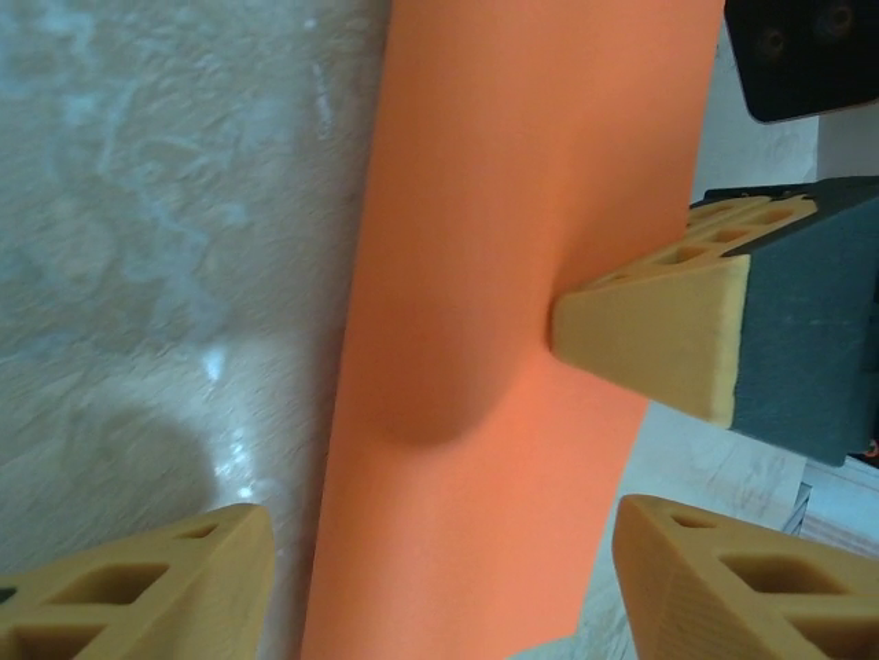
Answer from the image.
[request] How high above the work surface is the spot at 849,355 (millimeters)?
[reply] Its height is 72 mm.
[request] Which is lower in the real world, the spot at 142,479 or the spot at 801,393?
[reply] The spot at 142,479 is lower.
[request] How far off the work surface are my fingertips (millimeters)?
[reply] The drop is 32 mm.
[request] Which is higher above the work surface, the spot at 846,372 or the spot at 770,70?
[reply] The spot at 846,372 is higher.
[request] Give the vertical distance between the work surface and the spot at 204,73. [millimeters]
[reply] It's 0 mm up.
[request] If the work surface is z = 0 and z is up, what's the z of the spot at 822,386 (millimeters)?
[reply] It's 69 mm up.
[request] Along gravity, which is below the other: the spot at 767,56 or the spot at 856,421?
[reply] It's the spot at 767,56.
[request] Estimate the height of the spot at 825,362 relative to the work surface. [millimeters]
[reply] Its height is 69 mm.
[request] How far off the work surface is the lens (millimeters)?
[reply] It's 89 mm up.
